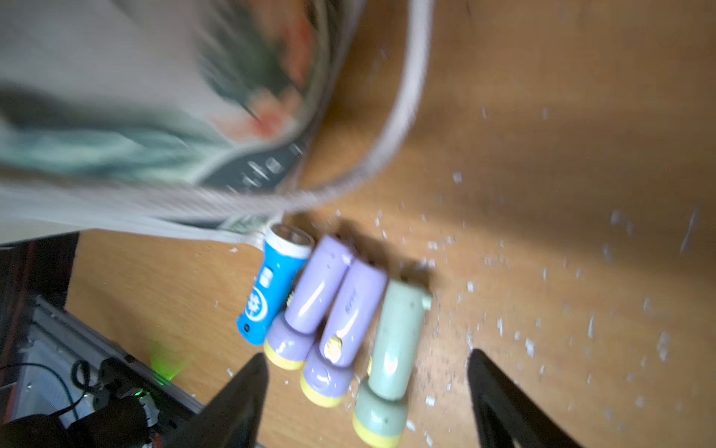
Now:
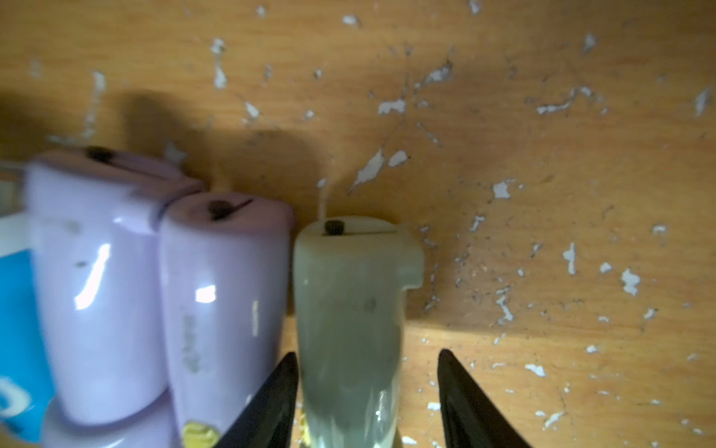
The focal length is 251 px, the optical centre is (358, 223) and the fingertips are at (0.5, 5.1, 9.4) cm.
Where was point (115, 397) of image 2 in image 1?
[306, 320]
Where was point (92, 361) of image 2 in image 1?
[310, 302]
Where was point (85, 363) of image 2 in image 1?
[308, 302]
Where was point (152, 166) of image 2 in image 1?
[348, 243]
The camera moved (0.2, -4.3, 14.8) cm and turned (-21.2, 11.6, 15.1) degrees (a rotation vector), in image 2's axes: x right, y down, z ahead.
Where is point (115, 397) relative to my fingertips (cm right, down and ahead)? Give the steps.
In image 1: (306, 320)
Lens distortion: small
Without the rotation = (306, 320) rotated by (21.2, -11.6, -15.1) degrees = (272, 242)
Disparity in x = 272 - 115 = 157 px
Pixels from centre = 272 - 358 = -86 px
Depth = (focal length * move right - pixels from centre * move ahead) / disparity = (251 * 0.2 - (-86) * 14.8) / 157 = (50.2 - (-1272.8)) / 157 = 1323 / 157 = 8.4 cm
Right of the camera: about -8.2 cm
Down from the camera: about 5.5 cm
Offset = (right, down, depth) - fingertips = (-8.2, 5.5, 8.4) - (0.5, 5.1, 9.4) = (-8.7, 0.4, -1.0) cm
Between the fingers? no
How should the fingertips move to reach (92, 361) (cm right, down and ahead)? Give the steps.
In image 1: (310, 302)
Lens distortion: small
Without the rotation = (310, 302) rotated by (21.2, -11.6, -15.1) degrees = (269, 225)
Disparity in x = 269 - 92 = 177 px
Pixels from centre = 269 - 358 = -89 px
Depth = (focal length * move right - pixels from centre * move ahead) / disparity = (251 * 0.2 - (-89) * 14.8) / 177 = (50.2 - (-1317.2)) / 177 = 1367.4 / 177 = 7.7 cm
Right of the camera: about -8.2 cm
Down from the camera: about 4.0 cm
Offset = (right, down, depth) - fingertips = (-8.2, 4.0, 7.7) - (0.5, 5.1, 9.4) = (-8.7, -1.1, -1.7) cm
Between the fingers? no
